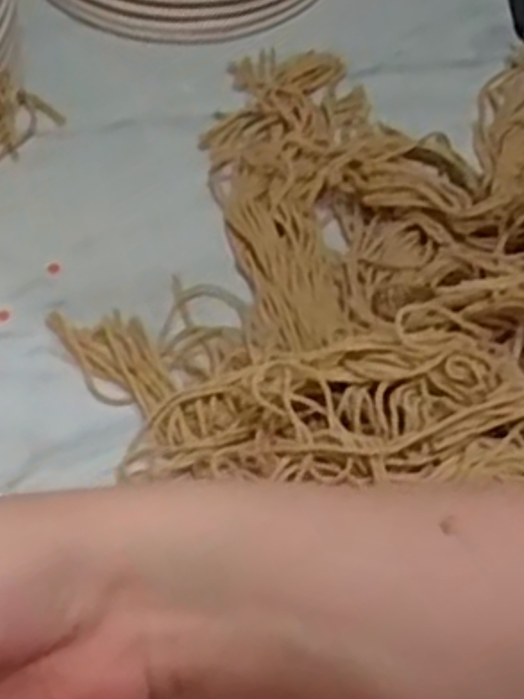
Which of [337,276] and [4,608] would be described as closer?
[4,608]

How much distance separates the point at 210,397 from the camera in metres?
0.405

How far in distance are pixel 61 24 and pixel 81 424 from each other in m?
0.202

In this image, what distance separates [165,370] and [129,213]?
0.079m

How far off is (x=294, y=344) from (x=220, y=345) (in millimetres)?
28

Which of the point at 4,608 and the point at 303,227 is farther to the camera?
the point at 303,227

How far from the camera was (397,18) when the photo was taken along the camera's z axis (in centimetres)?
53.4

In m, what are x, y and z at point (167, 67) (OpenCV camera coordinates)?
(-0.043, -0.126, 0.503)

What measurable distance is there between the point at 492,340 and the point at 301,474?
0.274 ft

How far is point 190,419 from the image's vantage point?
1.316ft

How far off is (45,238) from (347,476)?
0.556 feet

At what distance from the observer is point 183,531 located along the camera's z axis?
25.5 cm

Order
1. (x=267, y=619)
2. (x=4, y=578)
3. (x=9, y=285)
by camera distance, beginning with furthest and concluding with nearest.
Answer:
(x=9, y=285) > (x=267, y=619) > (x=4, y=578)

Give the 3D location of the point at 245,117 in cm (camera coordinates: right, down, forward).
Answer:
(-0.7, -10.0, 48.2)

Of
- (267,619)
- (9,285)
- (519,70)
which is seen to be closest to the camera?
(267,619)

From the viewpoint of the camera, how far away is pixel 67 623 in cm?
24.5

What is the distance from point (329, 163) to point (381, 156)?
0.022 meters

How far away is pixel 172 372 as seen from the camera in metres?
0.415

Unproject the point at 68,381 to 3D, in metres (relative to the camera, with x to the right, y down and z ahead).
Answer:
(-0.073, 0.012, 0.412)

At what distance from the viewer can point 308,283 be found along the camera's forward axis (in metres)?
0.436

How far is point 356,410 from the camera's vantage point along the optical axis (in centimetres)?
38.2

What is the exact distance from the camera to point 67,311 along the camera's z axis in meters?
0.427
